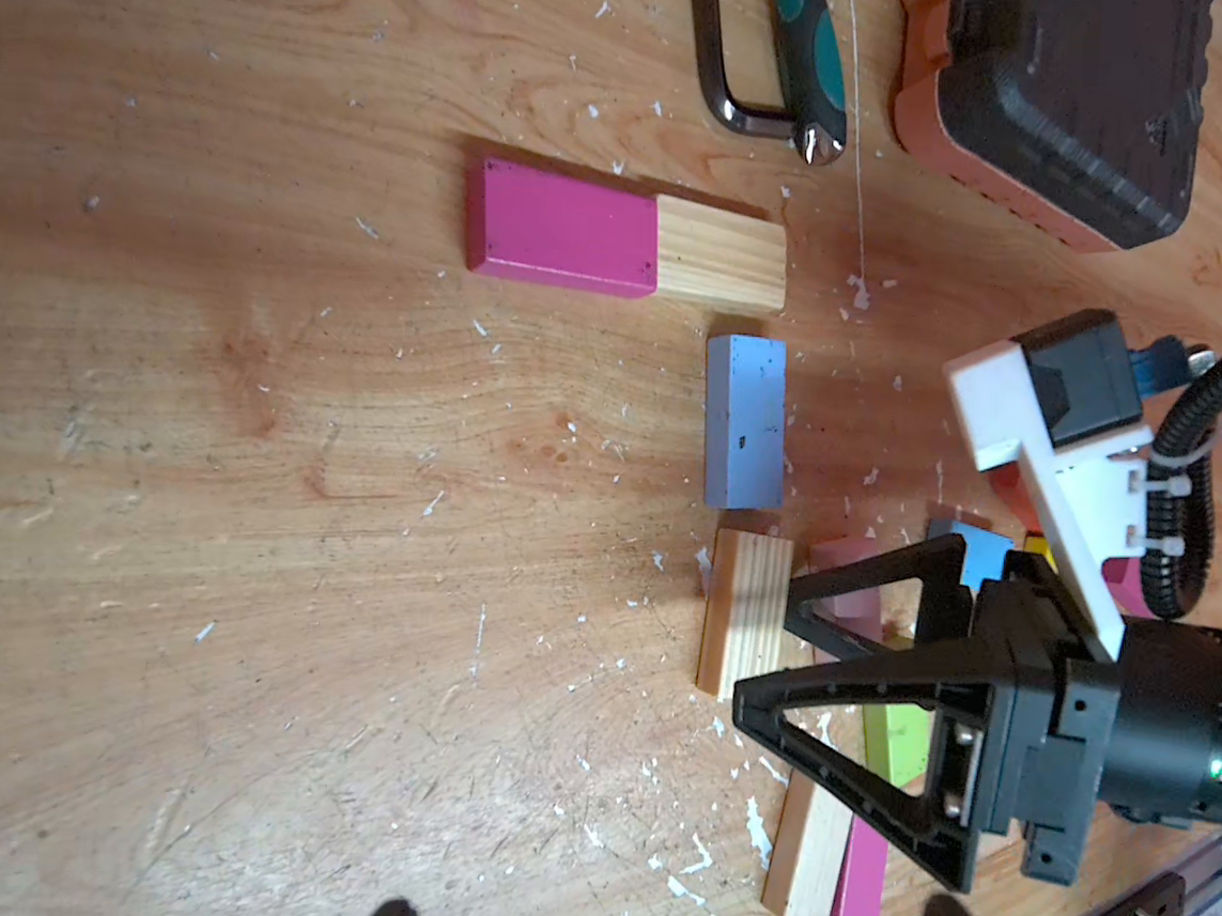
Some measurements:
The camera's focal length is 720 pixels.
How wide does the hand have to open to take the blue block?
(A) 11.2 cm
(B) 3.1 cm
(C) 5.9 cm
B
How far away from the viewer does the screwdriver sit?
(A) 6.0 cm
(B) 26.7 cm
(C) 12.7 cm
B
